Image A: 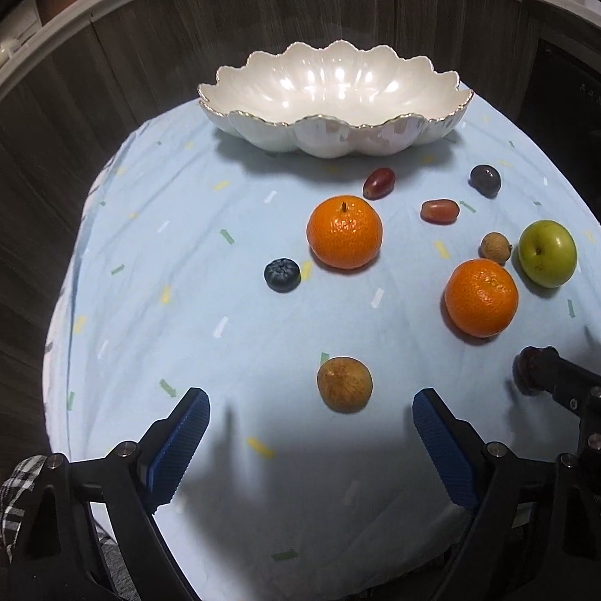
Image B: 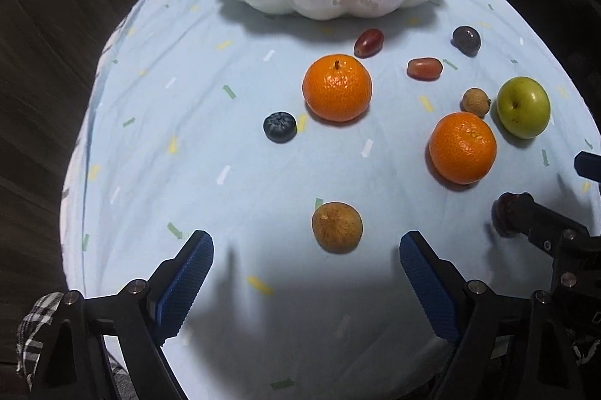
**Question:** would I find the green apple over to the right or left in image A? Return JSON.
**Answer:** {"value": "right"}

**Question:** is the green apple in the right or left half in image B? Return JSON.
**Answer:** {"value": "right"}

